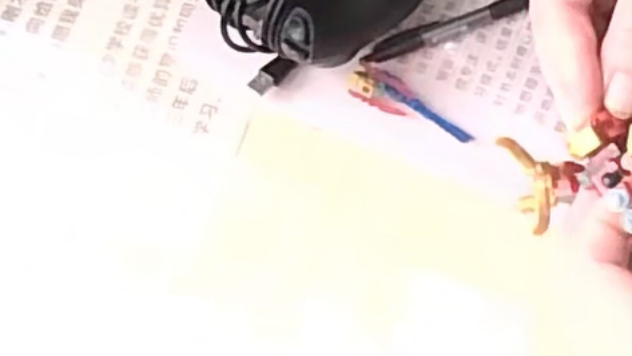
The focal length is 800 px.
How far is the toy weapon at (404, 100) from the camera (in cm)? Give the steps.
Edge pixels: (349, 86), (475, 139)
True size ≈ 8.2 cm
Size in the image = sqrt((475 - 349)^2 + (139 - 86)^2) = 137 px
Depth = focal length * true size / size in the image = 800 * 8.2 / 137 = 47.9 cm
